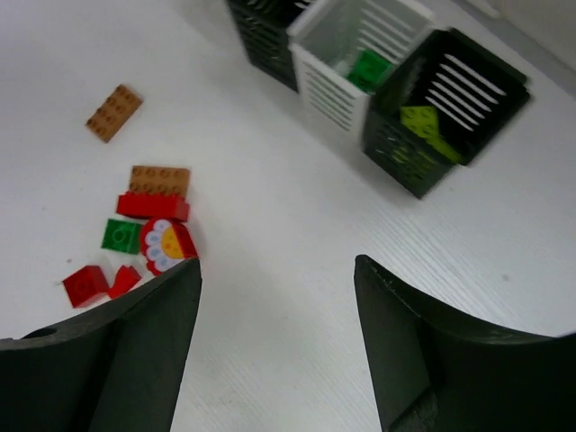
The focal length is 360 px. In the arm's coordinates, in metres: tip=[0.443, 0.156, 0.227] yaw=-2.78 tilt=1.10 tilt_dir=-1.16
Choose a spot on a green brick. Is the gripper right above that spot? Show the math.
Green brick: at (120, 236)
Going straight down, the gripper lands at: (307, 283)
Offset right in the picture ~ -0.188 m
Offset up in the picture ~ 0.049 m
Picture right, in the arm's axes = (cos(yaw), sin(yaw)) = (cos(-2.78), sin(-2.78)) = (-0.935, -0.354)
Picture up, in the arm's axes = (-sin(yaw), cos(yaw)) = (0.354, -0.935)
Move = offset right * picture right + offset up * picture up = -0.188 * (-0.935, -0.354) + 0.049 * (0.354, -0.935) = (0.193, 0.021) m
Target = tip + move = (0.443, 0.156) + (0.193, 0.021) = (0.636, 0.177) m
Distance to move = sqrt(0.193**2 + 0.021**2) = 0.194 m
Lined up (within 0.02 m)? 0.194 >= 0.02, so no
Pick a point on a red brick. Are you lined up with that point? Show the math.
Red brick: at (153, 207)
Going straight down, the gripper lands at: (307, 283)
Offset right in the picture ~ -0.146 m
Offset up in the picture ~ 0.073 m
Picture right, in the arm's axes = (cos(yaw), sin(yaw)) = (cos(-2.78), sin(-2.78)) = (-0.935, -0.354)
Picture up, in the arm's axes = (-sin(yaw), cos(yaw)) = (0.354, -0.935)
Move = offset right * picture right + offset up * picture up = -0.146 * (-0.935, -0.354) + 0.073 * (0.354, -0.935) = (0.162, -0.017) m
Target = tip + move = (0.443, 0.156) + (0.162, -0.017) = (0.605, 0.139) m
Distance to move = sqrt(0.162**2 + (-0.017)**2) = 0.163 m
Lined up (within 0.02 m)? 0.163 >= 0.02, so no
